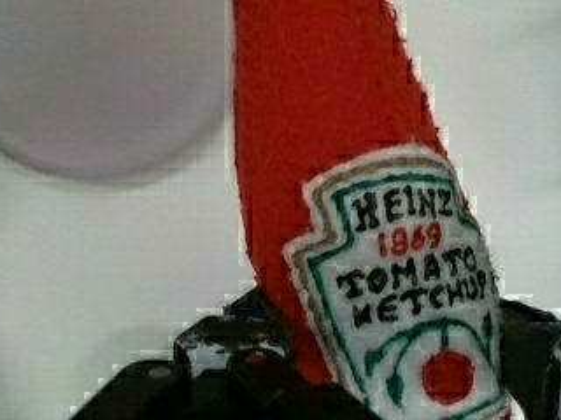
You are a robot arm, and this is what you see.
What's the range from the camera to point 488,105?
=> 0.434 m
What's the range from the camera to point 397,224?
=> 0.128 m
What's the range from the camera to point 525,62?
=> 0.434 m
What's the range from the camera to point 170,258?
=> 0.416 m
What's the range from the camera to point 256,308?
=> 0.136 m
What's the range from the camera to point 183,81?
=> 0.401 m
